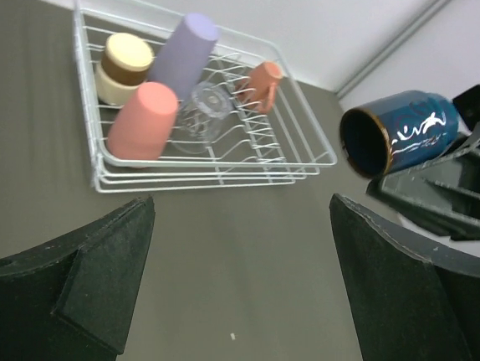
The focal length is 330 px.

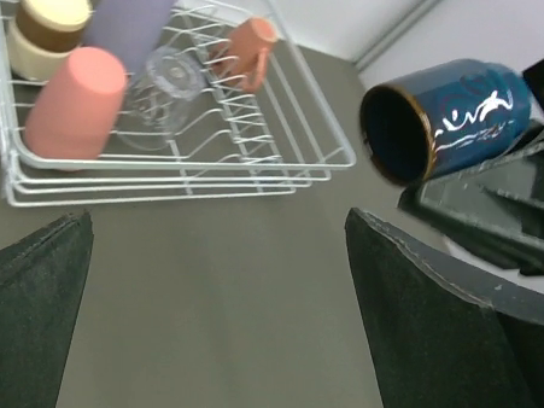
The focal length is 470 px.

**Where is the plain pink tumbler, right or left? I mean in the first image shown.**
left

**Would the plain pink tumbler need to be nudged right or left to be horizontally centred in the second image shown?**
right

